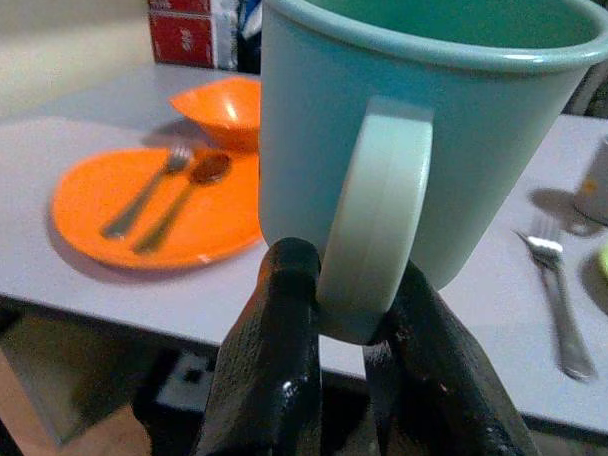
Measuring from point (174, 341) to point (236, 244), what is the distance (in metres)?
0.091

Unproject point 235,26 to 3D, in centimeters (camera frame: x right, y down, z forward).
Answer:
(-15.4, -45.1, 89.9)

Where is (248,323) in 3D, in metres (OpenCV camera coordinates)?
(-0.009, 0.016, 0.066)

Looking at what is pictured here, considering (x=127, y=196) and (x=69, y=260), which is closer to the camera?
(x=69, y=260)

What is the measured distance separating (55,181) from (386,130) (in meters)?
0.441

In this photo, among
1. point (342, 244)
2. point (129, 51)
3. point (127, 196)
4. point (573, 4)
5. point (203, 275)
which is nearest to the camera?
point (342, 244)

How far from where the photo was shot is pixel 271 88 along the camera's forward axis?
101 millimetres

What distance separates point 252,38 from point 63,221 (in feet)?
2.282

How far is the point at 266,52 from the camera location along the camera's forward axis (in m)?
0.098

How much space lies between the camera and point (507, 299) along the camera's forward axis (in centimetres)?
31.9

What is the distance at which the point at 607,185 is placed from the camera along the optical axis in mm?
413

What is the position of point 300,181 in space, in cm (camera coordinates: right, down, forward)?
(-0.1, -1.2, 10.4)

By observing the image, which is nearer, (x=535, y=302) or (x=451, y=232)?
(x=451, y=232)

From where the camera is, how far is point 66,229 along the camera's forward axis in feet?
1.085

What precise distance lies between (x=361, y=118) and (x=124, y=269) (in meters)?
0.280

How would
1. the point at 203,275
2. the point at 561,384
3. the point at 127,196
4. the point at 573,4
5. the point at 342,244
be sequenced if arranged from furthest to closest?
the point at 127,196 > the point at 203,275 > the point at 561,384 > the point at 573,4 > the point at 342,244

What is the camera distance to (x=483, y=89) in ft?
0.237

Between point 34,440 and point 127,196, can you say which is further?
point 34,440

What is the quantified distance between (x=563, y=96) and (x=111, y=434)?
1.047 meters

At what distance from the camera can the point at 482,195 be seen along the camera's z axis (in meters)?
0.099

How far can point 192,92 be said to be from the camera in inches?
20.89

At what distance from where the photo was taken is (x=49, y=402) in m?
0.813

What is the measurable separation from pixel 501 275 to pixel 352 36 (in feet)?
1.068
